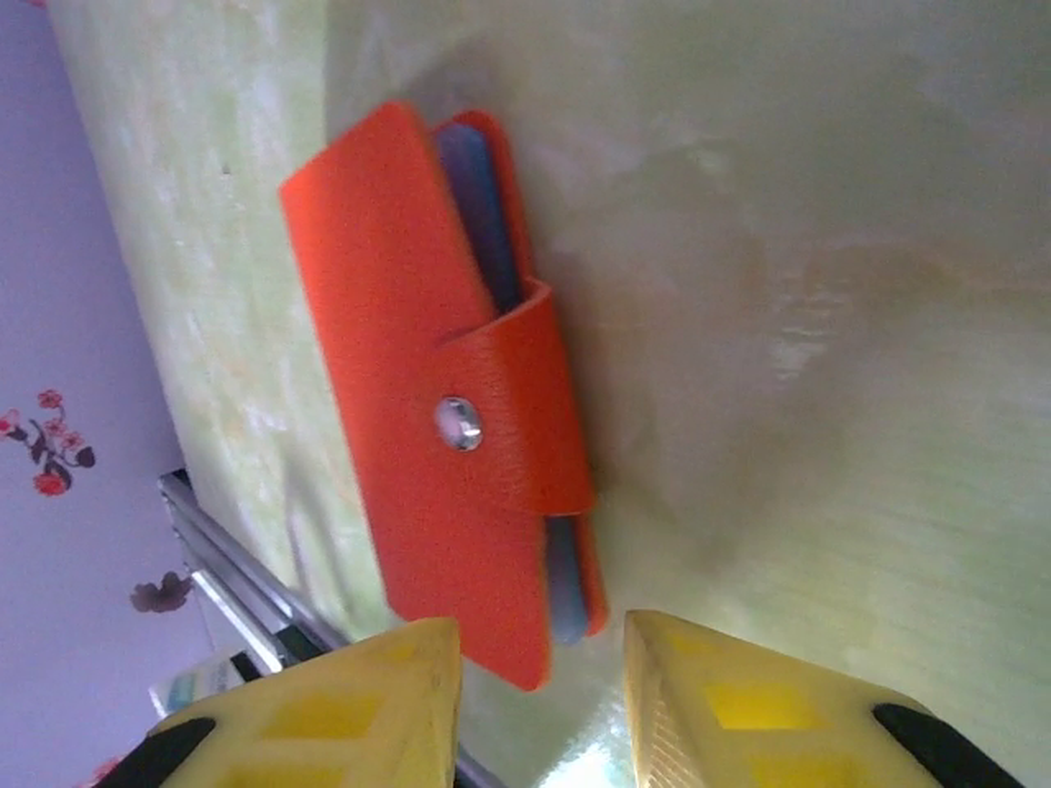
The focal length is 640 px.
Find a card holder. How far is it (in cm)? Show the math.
Position in the image: (445, 427)
Endpoints: (379, 110), (534, 687)
Size in pixels = √((534 − 379)² + (687 − 110)²) = 597 px
Real size ≈ 10.4 cm
Distance from the camera = focal length × real size ÷ size in pixels = 640 × 10.4 ÷ 597 = 11.1 cm
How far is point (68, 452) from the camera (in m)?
0.423
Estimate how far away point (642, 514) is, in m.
0.110
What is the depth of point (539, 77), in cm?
9.8
